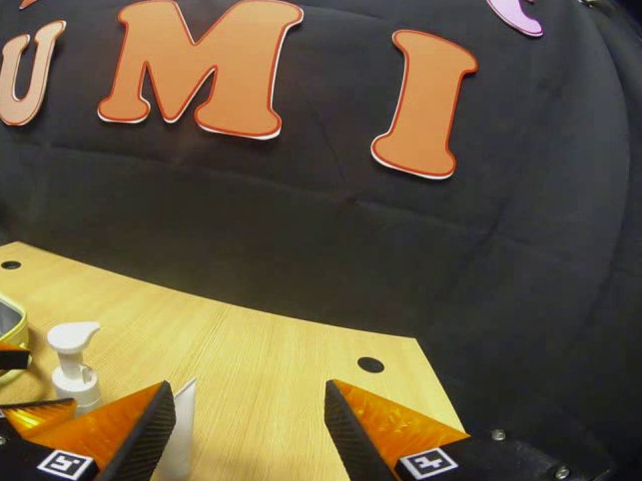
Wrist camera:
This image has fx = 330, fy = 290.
point (109,165) depth (from camera):
50.0 centimeters
depth reading for point (101,51):
40.6 centimeters
distance from point (444,192) to point (101,51):
71.1 centimeters
